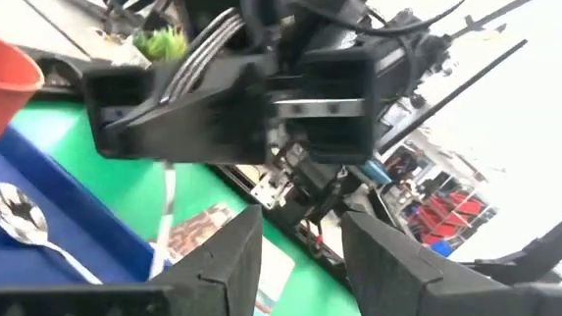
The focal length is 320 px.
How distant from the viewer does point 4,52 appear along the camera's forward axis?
244 millimetres

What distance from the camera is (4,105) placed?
0.216 meters

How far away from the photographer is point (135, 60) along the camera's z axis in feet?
1.421

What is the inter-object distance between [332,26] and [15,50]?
0.817 ft

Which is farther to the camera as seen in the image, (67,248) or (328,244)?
(328,244)

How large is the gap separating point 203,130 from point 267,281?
36.4 centimetres

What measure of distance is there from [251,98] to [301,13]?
0.098 meters

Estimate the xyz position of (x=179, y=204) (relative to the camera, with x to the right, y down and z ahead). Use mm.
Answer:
(-149, 69, 463)

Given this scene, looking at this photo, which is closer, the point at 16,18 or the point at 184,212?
the point at 184,212

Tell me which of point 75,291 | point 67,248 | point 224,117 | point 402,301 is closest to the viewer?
point 75,291

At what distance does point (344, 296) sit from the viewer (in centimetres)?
61.1

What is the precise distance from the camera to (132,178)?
0.450 m

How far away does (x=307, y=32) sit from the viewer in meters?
0.238

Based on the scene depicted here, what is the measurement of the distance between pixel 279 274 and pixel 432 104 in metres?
0.676

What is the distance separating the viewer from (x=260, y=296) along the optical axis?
43.4 centimetres

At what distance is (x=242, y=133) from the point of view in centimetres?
17.9

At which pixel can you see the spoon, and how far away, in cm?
[26,229], 25.4 cm

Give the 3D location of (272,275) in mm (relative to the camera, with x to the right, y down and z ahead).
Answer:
(-14, 184, 494)
